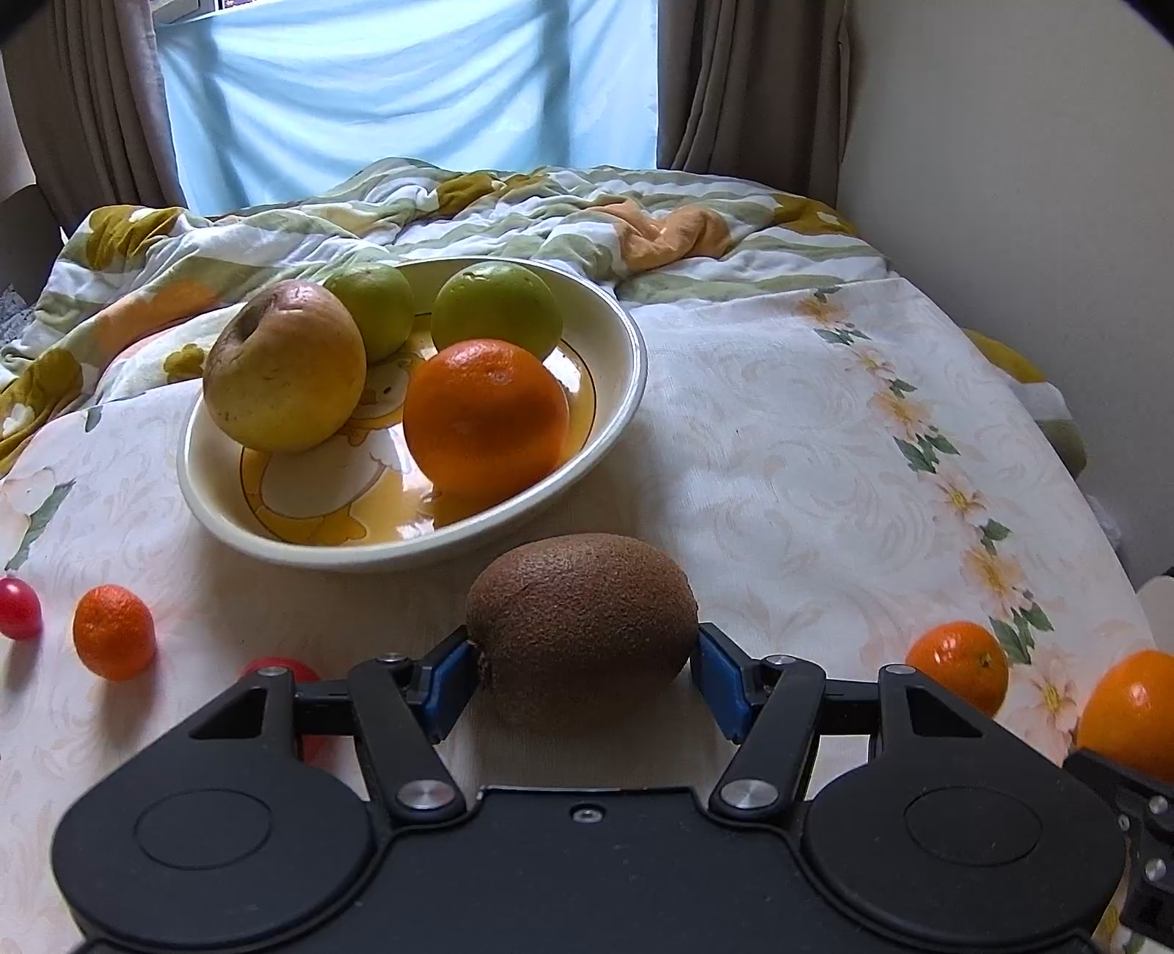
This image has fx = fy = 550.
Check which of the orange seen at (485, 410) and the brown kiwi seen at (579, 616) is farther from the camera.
orange

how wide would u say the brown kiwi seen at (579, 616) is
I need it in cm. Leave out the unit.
5.2

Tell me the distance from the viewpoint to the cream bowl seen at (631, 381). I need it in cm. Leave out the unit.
18.6

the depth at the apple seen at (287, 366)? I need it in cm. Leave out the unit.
16.3

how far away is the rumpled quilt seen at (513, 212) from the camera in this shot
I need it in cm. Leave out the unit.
80.9

